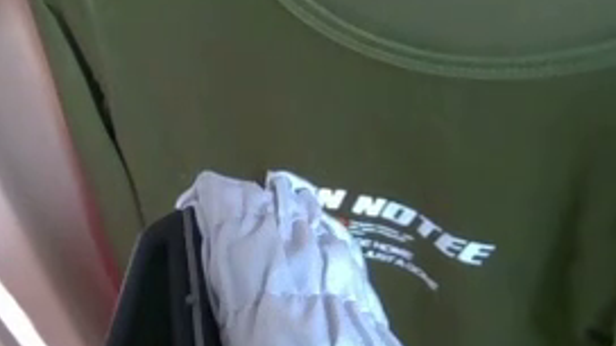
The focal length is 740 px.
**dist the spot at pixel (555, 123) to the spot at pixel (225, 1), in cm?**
17.3 centimetres

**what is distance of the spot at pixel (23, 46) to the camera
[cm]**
45.5 centimetres

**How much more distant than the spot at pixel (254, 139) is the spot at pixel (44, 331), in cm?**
12.0 centimetres

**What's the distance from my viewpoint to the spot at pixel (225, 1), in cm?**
39.2 centimetres

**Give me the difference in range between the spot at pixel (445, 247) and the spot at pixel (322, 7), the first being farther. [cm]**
9.9 centimetres

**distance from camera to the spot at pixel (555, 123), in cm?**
38.8 centimetres

